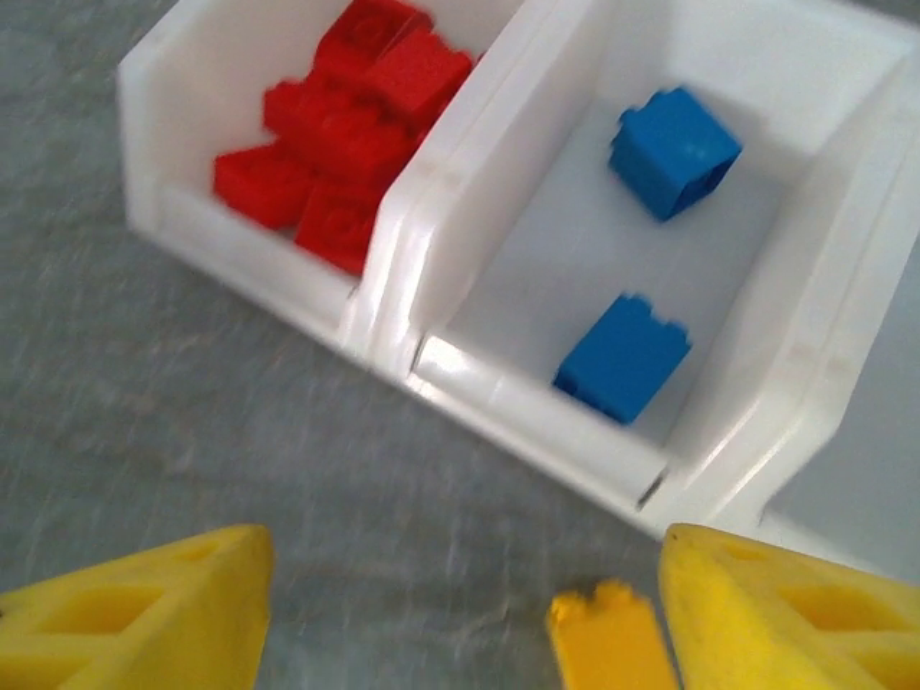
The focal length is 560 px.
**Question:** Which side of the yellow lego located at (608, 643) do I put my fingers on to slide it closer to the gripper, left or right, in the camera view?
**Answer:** right

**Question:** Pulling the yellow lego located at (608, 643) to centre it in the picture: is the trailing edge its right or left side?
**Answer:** right

